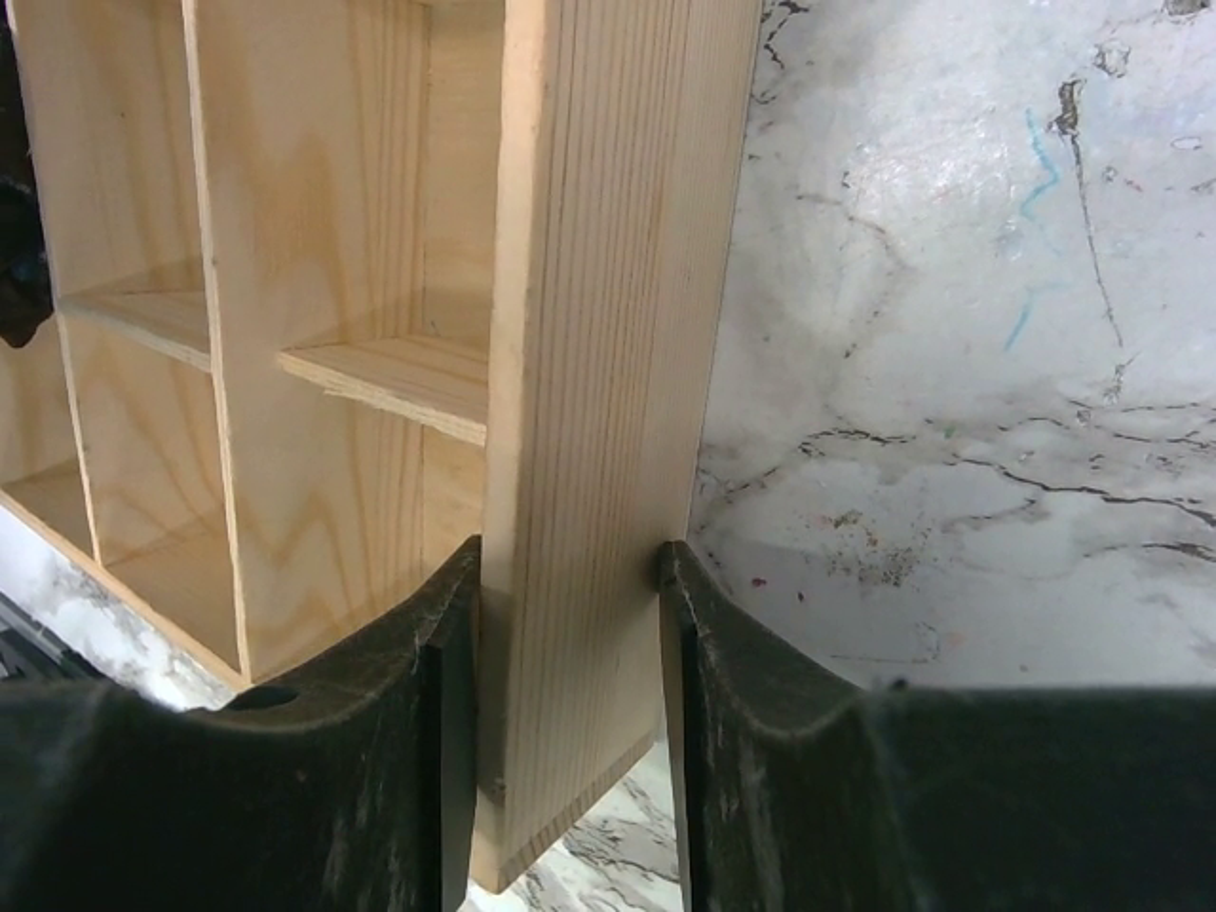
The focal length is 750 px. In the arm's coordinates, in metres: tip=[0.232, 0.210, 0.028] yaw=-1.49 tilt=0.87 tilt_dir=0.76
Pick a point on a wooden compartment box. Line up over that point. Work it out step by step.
Wooden compartment box: pixel (390, 251)
Spot straight below the gripper: (632, 537)
Gap right in the image: about -0.046 m
Gap up in the image: about 0.061 m
Image right, in the arm's axes = (cos(yaw), sin(yaw)) = (cos(-1.49), sin(-1.49)) = (0.081, -0.997)
Image up, in the arm's axes = (-sin(yaw), cos(yaw)) = (0.997, 0.081)
Move = gap right * image right + gap up * image up = -0.046 * (0.081, -0.997) + 0.061 * (0.997, 0.081) = (0.057, 0.051) m
Target = tip + move = (0.232, 0.210) + (0.057, 0.051) = (0.289, 0.261) m
Length of the move = sqrt(0.057^2 + 0.051^2) = 0.076 m
Lined up before moving (within 0.02 m)? 0.076 >= 0.02, so no
